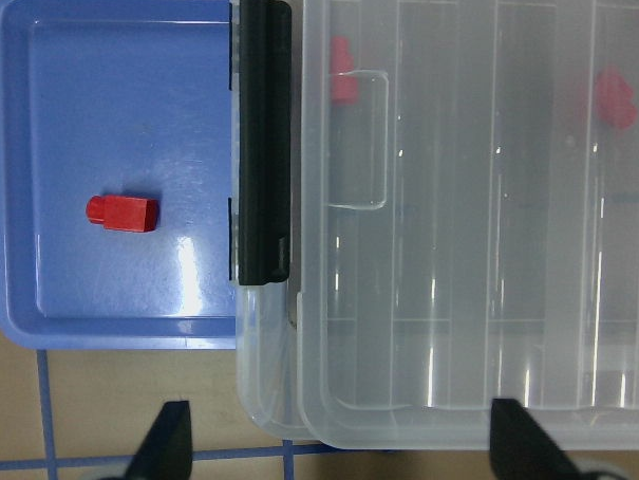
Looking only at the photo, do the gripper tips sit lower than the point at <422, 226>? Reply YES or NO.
YES.
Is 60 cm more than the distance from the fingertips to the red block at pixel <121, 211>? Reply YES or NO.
YES
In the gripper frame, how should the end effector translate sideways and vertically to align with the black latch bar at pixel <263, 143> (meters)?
The gripper should go 0.039 m to the left and 0.095 m up.
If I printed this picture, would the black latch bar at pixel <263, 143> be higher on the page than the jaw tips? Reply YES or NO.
YES.
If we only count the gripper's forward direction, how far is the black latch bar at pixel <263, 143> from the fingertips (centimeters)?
About 15.5 cm, forward only.
